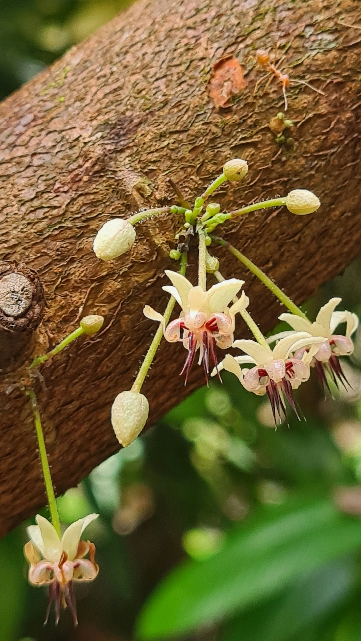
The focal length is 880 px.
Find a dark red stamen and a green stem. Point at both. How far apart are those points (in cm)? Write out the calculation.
Dark red stamen: pixel (189, 356), depth ≈ 10.0 cm
Green stem: pixel (44, 463), depth ≈ 10.7 cm
Difference in the image plane ≈ 2.2 cm
Depth difference = 10.7 - 10.0 = 0.7 cm
Total distance = √(difference in the image plane² + depth difference²) = √(2.2² + 0.7²) = 2.3 cm
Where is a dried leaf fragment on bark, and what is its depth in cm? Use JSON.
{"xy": [226, 81], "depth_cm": 12.4}
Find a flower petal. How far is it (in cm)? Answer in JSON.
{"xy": [75, 535], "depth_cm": 10.5}
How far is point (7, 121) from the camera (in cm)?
12.9
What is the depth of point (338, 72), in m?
0.125
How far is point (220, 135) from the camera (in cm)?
12.2
